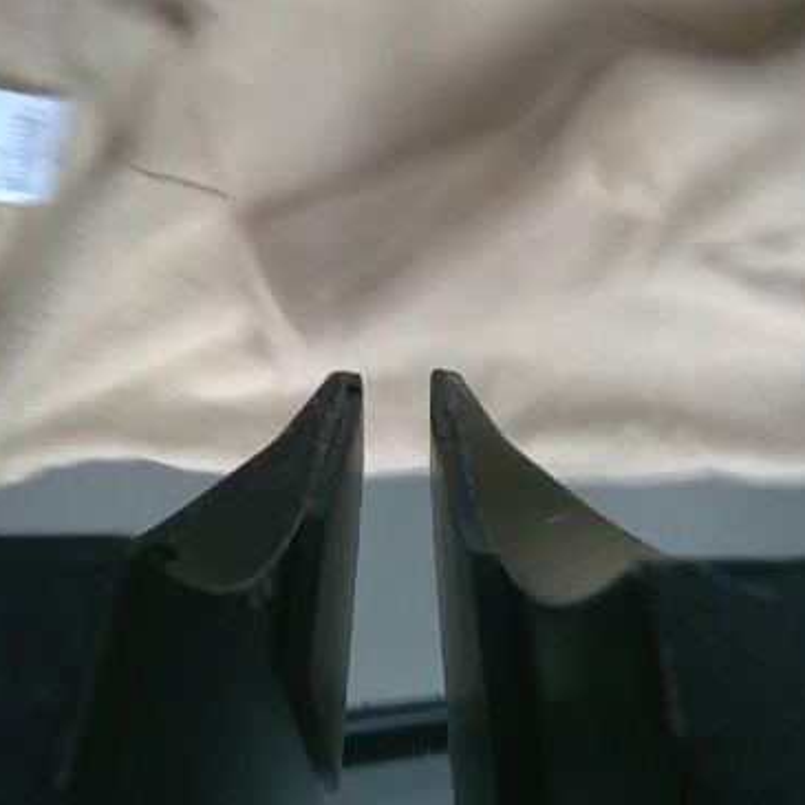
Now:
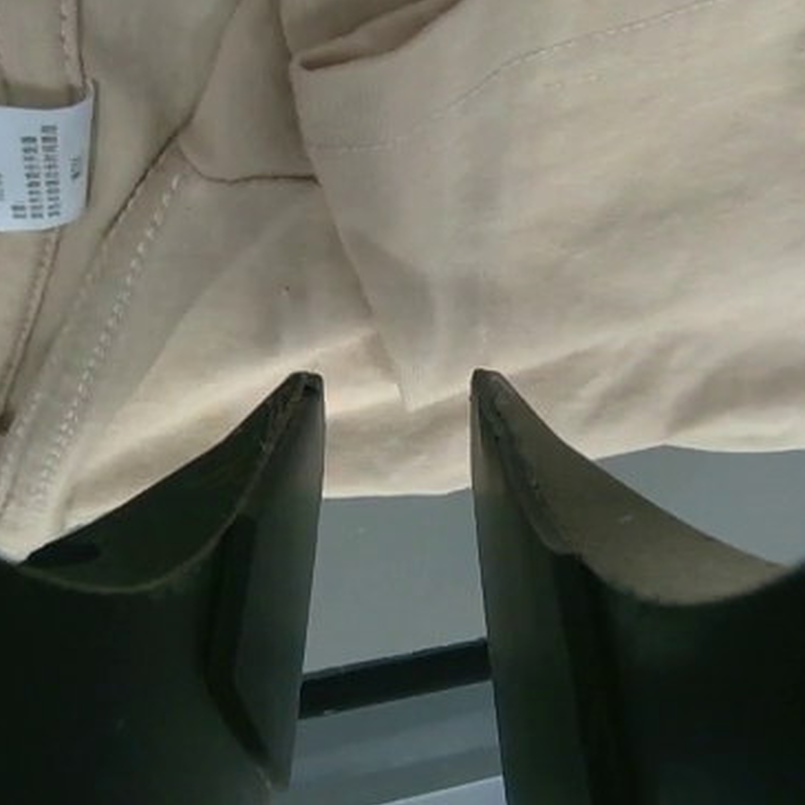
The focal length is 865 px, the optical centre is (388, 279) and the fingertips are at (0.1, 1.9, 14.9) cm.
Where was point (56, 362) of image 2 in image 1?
[10, 323]
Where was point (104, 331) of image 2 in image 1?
[53, 298]
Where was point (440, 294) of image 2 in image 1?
[316, 297]
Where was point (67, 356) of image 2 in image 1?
[20, 318]
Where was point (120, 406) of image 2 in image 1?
[55, 366]
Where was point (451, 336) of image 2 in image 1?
[321, 335]
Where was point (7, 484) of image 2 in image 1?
out of view
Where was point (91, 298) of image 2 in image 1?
[46, 269]
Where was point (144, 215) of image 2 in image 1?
[94, 200]
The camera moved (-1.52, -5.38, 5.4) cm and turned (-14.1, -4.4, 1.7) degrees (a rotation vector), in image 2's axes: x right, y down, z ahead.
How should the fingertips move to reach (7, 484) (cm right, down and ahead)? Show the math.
Same point in image 1: out of view, so can't triangulate
Estimated depth ≈ 15.6 cm
Right of the camera = (x - centre x) * depth / focal length = (7 - 388) * 15.6 / 865 = -6.9 cm
Down from the camera = (y - centre y) * depth / focal length = (484 - 279) * 15.6 / 865 = 3.7 cm
From the fingertips = (right, down, depth) - fingertips = (-6.9, 3.7, 15.6) - (0.1, 1.9, 14.9) = (-7.0, 1.8, 0.7) cm
If I closed now, would that point be between the fingertips? no
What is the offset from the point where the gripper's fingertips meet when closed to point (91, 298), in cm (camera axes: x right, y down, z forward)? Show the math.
Same point in image 1: (46, 269)
Lens distortion: small
With the camera's turn undone = (46, 269) rotated by (14.1, 4.4, -1.7) degrees = (108, 64)
Shift in y = 64 - 298 = -234 px
Pixels from centre = 64 - 279 = -215 px
Depth = (focal length * move down - pixels from centre * move ahead) / shift = (865 * (-5.38) - (-215) * 5.4) / (-234) = (-4653.7 - (-1161)) / (-234) = -3492.7 / (-234) = 14.9 cm
Right of the camera = (x - centre x) * depth / focal length = (91 - 388) * 14.9 / 865 = -5.1 cm
Down from the camera = (y - centre y) * depth / focal length = (298 - 279) * 14.9 / 865 = 0.3 cm
From the fingertips = (right, down, depth) - fingertips = (-5.1, 0.3, 14.9) - (0.1, 1.9, 14.9) = (-5.2, -1.6, 0.0) cm
If I closed now, would that point be between the fingertips? no
